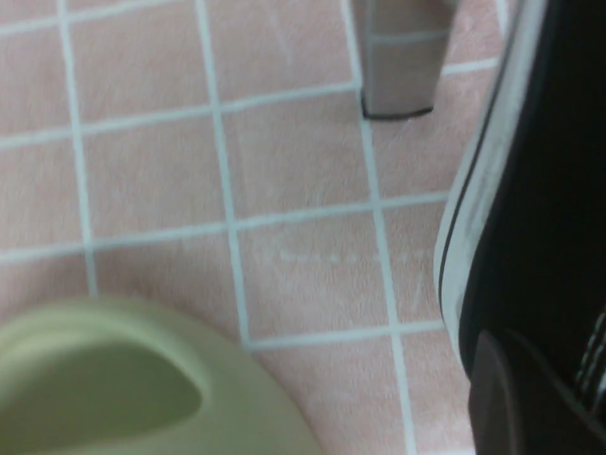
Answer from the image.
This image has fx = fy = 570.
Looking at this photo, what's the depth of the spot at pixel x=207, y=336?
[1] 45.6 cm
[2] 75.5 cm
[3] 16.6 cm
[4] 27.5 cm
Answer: 3
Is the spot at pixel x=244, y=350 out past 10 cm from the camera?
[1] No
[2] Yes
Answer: 2
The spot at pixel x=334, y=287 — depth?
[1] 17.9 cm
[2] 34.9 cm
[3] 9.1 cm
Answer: 1
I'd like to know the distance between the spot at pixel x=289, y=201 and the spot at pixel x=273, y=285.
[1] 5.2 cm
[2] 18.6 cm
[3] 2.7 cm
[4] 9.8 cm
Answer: 3
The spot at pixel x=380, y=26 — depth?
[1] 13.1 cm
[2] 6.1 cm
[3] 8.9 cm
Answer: 1
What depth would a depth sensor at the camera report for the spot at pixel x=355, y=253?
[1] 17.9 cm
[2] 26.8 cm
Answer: 1
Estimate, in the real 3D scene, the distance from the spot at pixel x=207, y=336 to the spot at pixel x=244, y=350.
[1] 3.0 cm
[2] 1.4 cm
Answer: 2
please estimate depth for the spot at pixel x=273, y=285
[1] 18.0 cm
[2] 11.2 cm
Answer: 1
